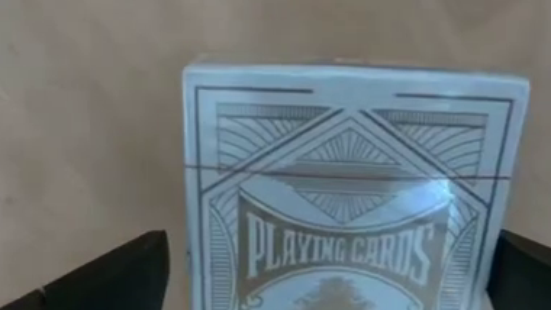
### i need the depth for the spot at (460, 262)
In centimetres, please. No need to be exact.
9 cm.

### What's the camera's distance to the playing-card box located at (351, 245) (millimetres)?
88 mm.

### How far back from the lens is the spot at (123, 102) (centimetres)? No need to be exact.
11 cm.

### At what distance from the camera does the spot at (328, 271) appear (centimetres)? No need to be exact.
9 cm.

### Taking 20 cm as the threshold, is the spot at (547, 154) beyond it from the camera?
No.

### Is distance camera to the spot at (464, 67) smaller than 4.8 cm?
No.

